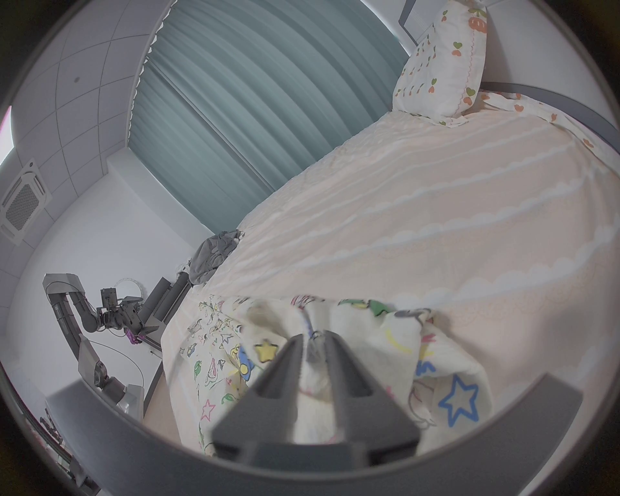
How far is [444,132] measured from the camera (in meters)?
0.25

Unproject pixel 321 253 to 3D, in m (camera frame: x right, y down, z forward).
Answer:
(0.019, 0.008, 0.259)

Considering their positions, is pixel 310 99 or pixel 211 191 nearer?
pixel 310 99

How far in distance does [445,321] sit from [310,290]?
157 millimetres

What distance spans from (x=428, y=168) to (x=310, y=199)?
346 millimetres

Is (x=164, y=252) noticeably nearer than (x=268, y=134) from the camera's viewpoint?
No

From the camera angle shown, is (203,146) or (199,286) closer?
(199,286)

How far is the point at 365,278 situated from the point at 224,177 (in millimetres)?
2102

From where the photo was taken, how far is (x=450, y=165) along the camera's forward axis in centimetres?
18.6

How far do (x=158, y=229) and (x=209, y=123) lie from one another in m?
1.81

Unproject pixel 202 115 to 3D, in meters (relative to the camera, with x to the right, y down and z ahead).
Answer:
(-1.097, -1.363, 1.233)

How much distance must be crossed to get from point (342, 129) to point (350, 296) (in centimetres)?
143.2

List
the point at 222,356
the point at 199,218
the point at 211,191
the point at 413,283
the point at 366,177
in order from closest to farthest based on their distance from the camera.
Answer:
the point at 413,283, the point at 222,356, the point at 366,177, the point at 211,191, the point at 199,218

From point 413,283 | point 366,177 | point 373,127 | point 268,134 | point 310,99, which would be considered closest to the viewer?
point 413,283

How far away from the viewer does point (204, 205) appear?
7.162ft

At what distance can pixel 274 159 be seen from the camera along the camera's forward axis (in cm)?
149.5

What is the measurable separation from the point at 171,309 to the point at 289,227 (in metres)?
2.65

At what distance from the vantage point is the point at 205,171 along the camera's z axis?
1748 mm

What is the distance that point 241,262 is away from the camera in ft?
1.79

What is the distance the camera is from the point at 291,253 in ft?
1.09

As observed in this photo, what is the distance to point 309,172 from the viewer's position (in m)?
0.93

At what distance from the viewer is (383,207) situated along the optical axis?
23.2 cm

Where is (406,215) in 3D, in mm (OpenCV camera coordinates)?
(121, -41, 189)
